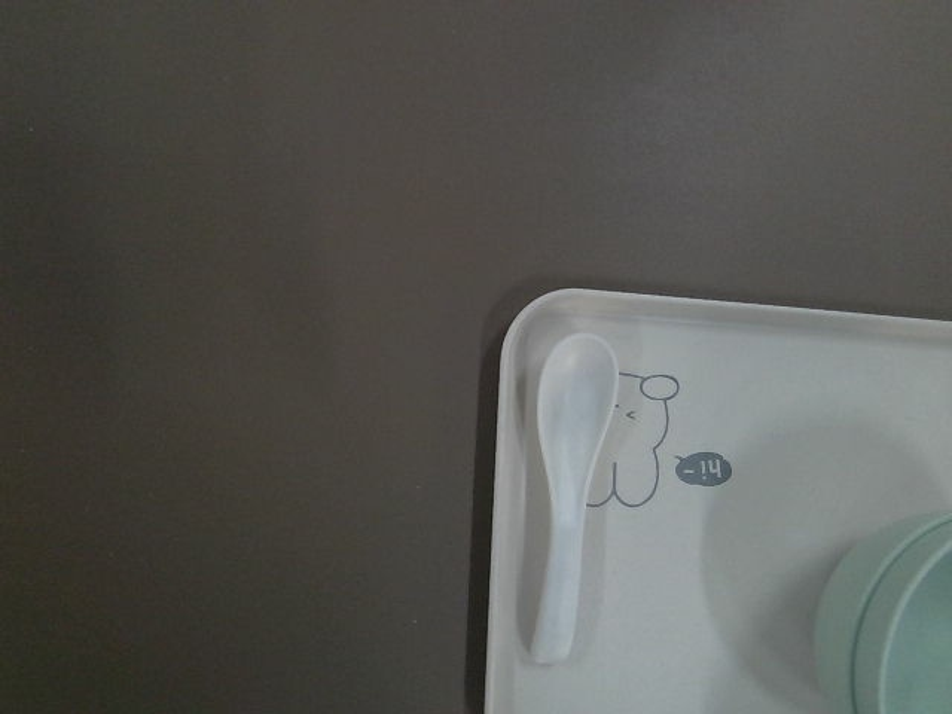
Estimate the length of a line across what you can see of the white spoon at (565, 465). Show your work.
Real size ≈ 14.5 cm
Edge pixels: (533, 658), (587, 334)
Size in pixels = √((587 - 533)² + (658 - 334)²) = 328 px
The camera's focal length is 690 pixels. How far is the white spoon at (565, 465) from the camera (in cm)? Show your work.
Depth = focal length · real size / size in pixels = 690 · 14.5 / 328 = 30.5 cm
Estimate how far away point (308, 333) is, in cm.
30.5
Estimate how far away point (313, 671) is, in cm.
29.8
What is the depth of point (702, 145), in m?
0.340
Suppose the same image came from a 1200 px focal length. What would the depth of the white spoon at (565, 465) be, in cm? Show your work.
Depth = focal length · real size / size in pixels = 1200 · 14.5 / 328 = 53.0 cm
